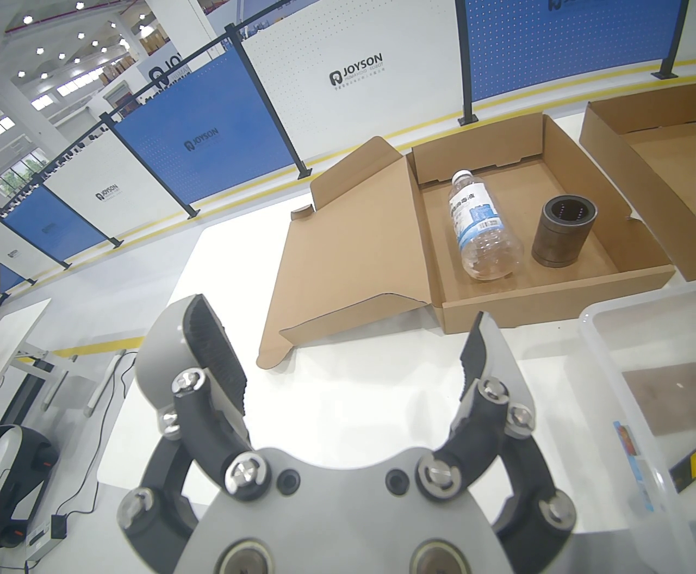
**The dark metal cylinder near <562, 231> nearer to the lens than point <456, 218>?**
yep

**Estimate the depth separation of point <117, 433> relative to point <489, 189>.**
83 mm more distance.

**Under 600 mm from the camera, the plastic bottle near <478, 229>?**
yep

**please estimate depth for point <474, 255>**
306 mm or so.

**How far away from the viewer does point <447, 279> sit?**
Depth: 354 mm.

